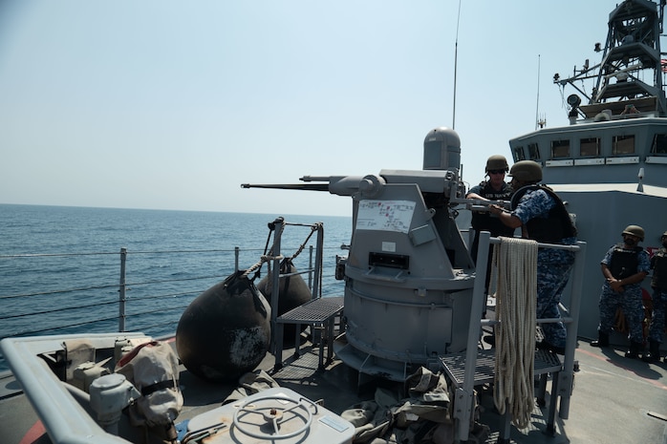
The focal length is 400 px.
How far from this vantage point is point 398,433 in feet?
8.89

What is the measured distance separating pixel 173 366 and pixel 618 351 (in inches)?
224

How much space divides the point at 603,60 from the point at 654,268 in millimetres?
7896

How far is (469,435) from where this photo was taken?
2.76 metres

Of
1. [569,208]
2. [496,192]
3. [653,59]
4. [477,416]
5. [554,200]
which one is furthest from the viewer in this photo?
[653,59]

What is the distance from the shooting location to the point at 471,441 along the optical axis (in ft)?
8.89

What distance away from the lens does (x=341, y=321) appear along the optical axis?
4379mm

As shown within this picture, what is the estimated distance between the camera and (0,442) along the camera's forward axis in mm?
2508

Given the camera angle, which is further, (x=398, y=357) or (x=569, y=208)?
(x=569, y=208)

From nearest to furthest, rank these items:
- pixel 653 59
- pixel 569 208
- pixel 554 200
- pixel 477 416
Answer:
pixel 477 416, pixel 554 200, pixel 569 208, pixel 653 59

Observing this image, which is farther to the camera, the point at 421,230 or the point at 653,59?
the point at 653,59

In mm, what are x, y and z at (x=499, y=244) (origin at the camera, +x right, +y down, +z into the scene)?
(1143, 158, 2770)

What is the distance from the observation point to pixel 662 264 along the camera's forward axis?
16.6 feet

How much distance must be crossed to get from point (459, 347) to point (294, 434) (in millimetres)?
2203

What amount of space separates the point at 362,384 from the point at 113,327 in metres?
10.2

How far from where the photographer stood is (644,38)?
408 inches

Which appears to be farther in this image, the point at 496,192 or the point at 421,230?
the point at 496,192

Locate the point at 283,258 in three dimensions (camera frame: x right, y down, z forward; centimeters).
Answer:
(-64, 46, 512)

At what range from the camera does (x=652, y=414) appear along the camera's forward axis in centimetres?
350

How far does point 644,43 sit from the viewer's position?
10398 millimetres

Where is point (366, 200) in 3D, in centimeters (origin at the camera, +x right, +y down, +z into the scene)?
(32, -21, 389)

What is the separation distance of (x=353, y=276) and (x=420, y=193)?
1.01 metres

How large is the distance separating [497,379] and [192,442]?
6.52 ft
